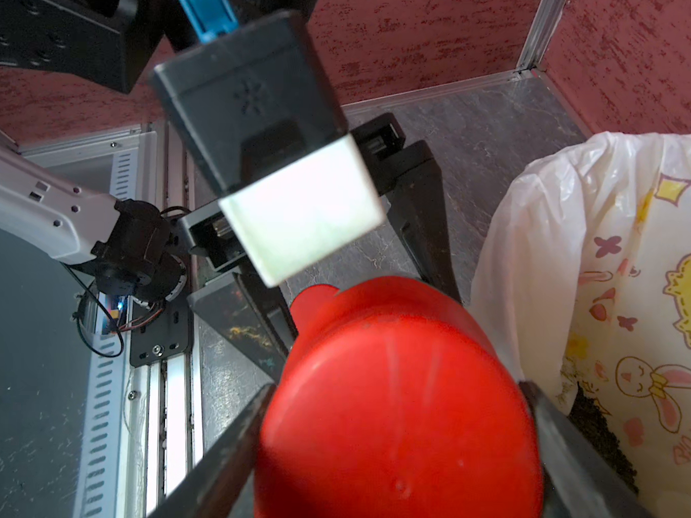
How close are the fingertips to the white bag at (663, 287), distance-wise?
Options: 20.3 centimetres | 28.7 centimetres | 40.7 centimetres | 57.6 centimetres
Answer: 28.7 centimetres
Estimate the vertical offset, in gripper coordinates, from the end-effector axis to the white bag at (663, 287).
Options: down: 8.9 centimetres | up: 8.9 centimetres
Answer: down: 8.9 centimetres
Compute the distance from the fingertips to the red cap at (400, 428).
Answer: 2.2 centimetres
